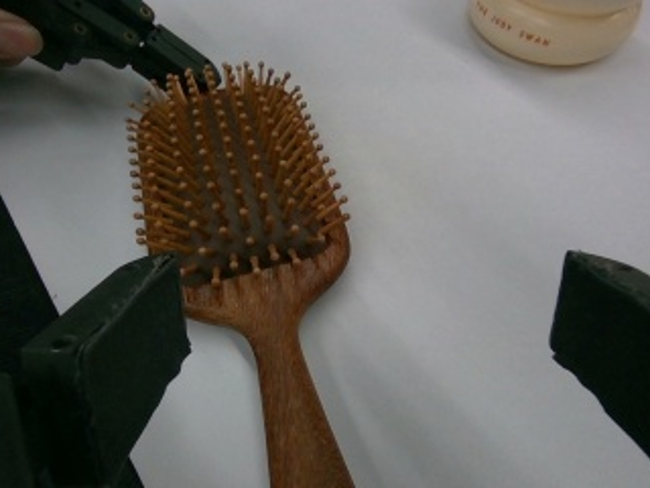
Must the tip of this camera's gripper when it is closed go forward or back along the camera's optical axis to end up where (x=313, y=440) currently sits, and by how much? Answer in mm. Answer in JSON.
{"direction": "forward", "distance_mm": 31}

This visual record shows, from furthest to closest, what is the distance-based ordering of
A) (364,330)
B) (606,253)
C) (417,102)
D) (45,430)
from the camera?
(417,102) → (606,253) → (364,330) → (45,430)

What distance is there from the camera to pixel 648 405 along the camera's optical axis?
0.237 ft

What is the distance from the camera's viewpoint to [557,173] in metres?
0.227

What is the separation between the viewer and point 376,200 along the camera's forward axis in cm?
21.6

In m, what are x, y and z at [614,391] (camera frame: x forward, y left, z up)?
(0.079, -0.053, -0.027)

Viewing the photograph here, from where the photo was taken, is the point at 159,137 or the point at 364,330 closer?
the point at 364,330

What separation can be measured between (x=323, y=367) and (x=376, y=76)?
0.181 m

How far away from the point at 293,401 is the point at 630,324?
10.6 centimetres

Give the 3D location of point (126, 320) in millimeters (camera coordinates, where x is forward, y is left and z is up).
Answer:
(73, 33, -13)

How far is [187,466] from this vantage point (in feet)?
0.502

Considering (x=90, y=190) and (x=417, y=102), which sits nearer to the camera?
(x=90, y=190)

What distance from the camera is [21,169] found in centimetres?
22.4

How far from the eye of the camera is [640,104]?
0.256m

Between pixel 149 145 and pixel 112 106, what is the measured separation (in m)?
0.061

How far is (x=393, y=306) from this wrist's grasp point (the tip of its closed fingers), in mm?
79

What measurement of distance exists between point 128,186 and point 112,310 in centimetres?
16.6

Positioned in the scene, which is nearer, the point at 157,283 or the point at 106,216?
the point at 157,283

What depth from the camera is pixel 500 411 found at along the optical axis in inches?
6.43

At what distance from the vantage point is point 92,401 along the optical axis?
0.063 metres

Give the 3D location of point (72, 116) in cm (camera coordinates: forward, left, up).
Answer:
(24.6, 14.1, 7.1)

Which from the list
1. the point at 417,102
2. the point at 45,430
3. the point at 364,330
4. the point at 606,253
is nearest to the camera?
the point at 45,430

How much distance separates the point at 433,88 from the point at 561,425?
0.190 m

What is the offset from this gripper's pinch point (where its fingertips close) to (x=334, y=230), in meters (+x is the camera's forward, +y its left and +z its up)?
(0.075, 0.006, 0.012)

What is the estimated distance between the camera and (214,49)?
0.280 metres

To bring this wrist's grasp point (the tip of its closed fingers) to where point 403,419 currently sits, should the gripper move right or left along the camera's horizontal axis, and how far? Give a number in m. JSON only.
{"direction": "right", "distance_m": 0.019}

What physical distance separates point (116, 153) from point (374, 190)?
136mm
